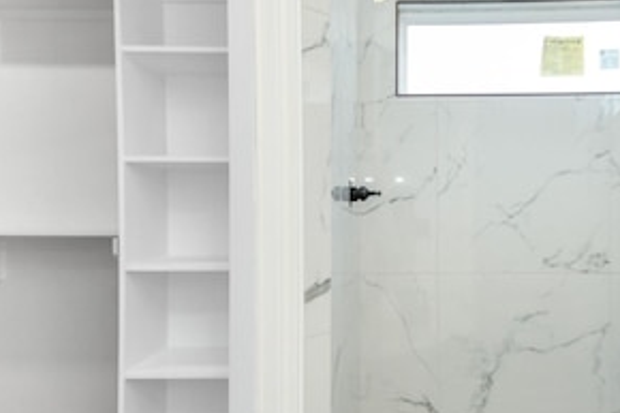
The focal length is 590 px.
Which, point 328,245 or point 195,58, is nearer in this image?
point 328,245

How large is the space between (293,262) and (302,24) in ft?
1.51

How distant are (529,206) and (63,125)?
6.40ft

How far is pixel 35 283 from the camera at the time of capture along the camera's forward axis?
272 centimetres

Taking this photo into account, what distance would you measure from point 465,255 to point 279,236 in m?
1.34

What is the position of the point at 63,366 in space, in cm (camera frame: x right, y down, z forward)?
(-102, 69, 270)

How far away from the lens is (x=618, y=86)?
2.23 m

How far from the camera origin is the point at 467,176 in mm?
2270

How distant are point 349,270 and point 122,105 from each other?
864 mm

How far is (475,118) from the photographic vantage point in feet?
7.41

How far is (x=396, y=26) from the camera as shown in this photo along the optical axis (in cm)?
234

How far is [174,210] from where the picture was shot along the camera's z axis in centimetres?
219

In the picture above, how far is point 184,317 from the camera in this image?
217cm

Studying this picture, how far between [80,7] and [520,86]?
1811 mm

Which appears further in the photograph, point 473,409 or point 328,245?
point 473,409

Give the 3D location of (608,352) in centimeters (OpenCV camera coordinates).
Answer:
(118, 58, 217)

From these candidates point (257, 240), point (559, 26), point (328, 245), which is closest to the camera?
point (257, 240)

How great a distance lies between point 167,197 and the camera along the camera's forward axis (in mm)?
2187

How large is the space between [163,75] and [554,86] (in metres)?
1.49

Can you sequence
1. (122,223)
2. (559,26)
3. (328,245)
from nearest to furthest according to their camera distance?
(328,245) → (122,223) → (559,26)

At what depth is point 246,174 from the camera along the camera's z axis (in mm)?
1173

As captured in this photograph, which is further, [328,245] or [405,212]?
[405,212]

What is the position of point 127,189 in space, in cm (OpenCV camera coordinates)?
(-54, -5, 193)
